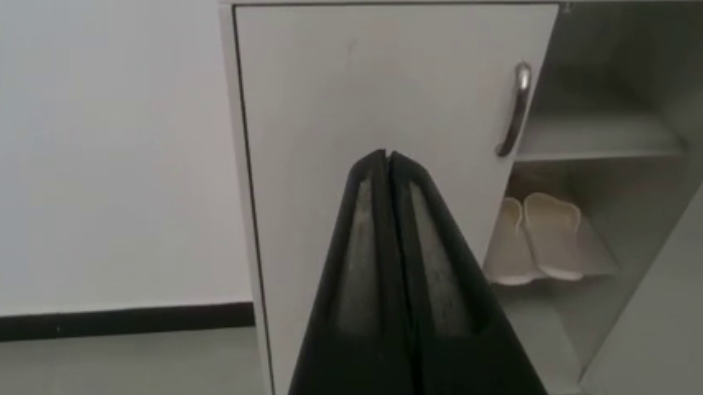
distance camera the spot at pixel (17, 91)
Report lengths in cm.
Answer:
approximately 67.5 centimetres
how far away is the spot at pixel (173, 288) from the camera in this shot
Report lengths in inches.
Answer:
approximately 37.3 inches
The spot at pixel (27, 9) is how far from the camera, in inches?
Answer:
approximately 24.1 inches
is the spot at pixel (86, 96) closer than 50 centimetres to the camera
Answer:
no
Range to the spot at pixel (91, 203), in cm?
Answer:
approximately 80.3 centimetres
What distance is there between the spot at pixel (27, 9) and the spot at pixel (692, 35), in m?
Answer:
approximately 0.752 metres
